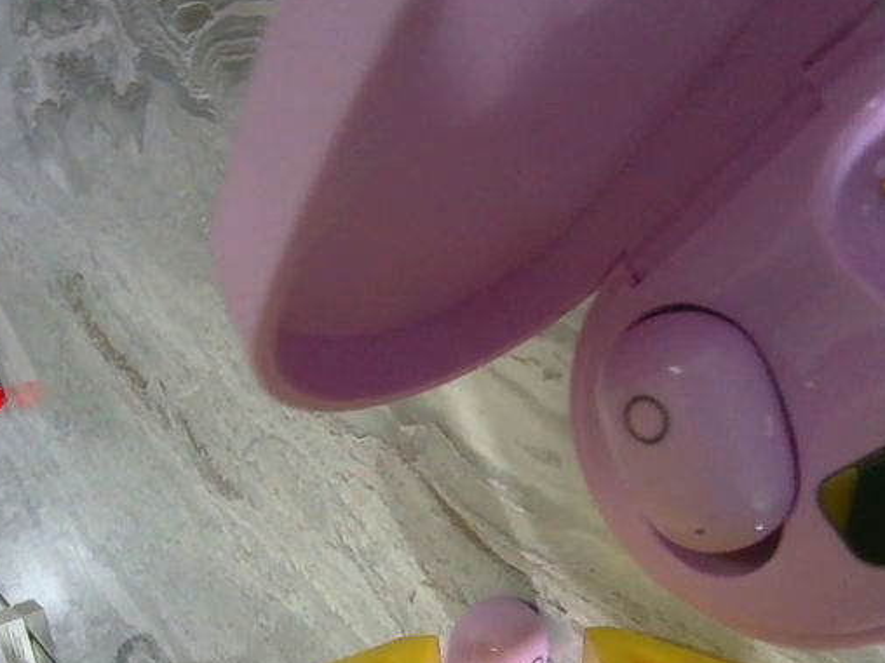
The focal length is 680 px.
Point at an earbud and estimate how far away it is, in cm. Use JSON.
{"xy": [690, 408], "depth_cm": 5.5}
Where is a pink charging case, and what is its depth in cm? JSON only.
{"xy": [795, 188], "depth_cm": 5.1}
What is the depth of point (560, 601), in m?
0.10
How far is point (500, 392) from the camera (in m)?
0.10
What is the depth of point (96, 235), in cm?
20.0
